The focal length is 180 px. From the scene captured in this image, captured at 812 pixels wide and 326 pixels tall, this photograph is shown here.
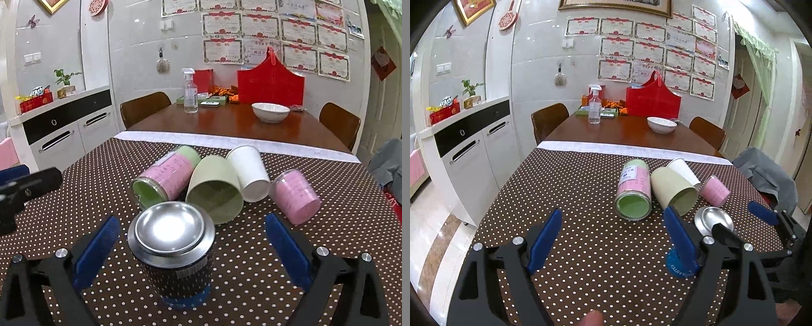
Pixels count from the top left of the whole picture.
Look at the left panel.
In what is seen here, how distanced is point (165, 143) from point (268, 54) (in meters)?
0.944

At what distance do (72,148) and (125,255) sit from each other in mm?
1214

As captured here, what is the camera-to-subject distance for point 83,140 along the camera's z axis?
1176 mm

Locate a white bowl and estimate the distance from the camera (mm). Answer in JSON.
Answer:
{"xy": [270, 111], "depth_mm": 659}

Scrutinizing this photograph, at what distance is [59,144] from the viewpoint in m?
0.951

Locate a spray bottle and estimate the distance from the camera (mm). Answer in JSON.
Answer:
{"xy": [190, 94], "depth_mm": 810}

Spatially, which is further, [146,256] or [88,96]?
[88,96]

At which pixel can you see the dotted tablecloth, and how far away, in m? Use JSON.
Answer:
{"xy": [250, 305], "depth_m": 0.149}

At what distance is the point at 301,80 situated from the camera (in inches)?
34.51

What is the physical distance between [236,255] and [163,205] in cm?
13.7

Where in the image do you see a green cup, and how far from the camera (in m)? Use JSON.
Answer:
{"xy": [215, 187], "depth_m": 0.293}

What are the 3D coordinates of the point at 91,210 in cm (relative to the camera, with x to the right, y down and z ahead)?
(-19.7, 8.6, 28.0)

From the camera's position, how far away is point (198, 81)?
1.089 metres

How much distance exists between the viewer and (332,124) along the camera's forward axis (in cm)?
82.6

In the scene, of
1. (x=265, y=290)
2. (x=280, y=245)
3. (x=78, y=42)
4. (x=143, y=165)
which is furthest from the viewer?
(x=78, y=42)

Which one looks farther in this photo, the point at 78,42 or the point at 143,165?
the point at 78,42

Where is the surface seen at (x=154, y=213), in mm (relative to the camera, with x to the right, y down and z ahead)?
(-35, 38, 131)

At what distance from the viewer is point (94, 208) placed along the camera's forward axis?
28.5 cm

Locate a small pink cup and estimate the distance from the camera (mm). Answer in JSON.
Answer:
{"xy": [296, 196], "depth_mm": 234}

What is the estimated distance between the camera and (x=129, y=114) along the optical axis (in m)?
0.818

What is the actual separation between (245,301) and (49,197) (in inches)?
16.38

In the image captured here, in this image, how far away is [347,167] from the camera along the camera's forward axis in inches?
14.84

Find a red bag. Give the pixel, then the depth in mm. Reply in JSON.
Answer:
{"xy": [270, 84], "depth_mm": 933}
